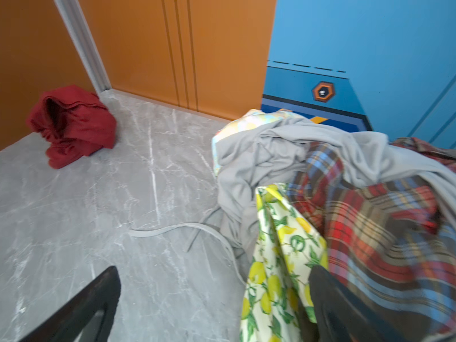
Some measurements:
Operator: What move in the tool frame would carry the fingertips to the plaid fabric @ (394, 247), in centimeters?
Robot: The TCP reaches the plaid fabric @ (394, 247) after a tool-frame translation of 18.6 cm to the right, 7.1 cm down and 7.6 cm forward.
